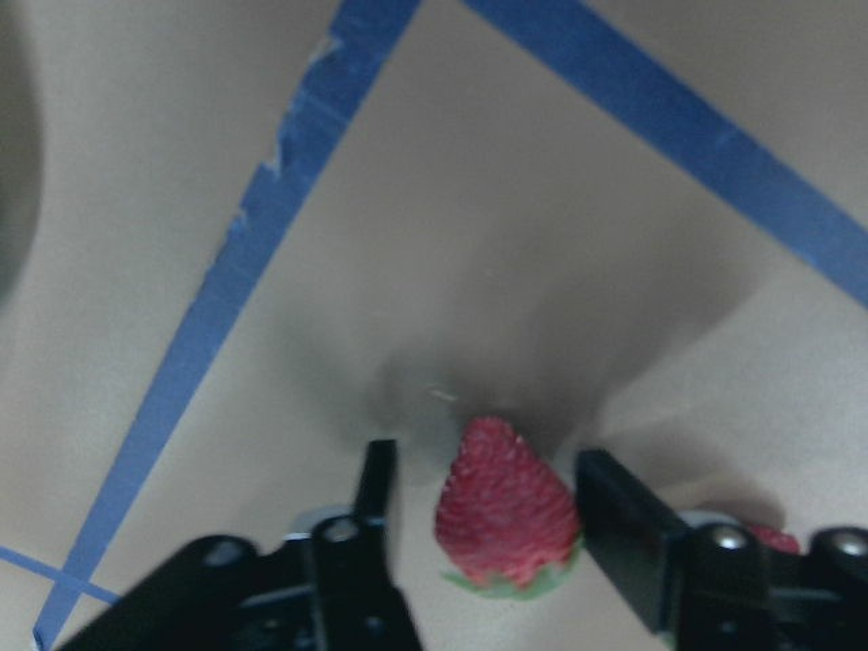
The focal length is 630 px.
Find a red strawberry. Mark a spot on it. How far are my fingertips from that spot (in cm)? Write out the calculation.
Where the fingertips would meet: at (490, 477), depth ≈ 15.9 cm
Red strawberry: at (507, 518), depth ≈ 13.2 cm
Ahead = object depth - fingertip depth = 13.2 - 15.9 = -2.7 cm
Right of the fingertips ≈ 0.2 cm
Down from the fingertips ≈ 0.2 cm
Straight-line distance = sqrt(ahead^2 + right^2 + down^2) = sqrt((-2.7)^2 + 0.2^2 + 0.2^2) = 2.7 cm
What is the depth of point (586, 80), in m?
0.094
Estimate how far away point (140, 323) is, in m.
0.138
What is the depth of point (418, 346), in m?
0.131
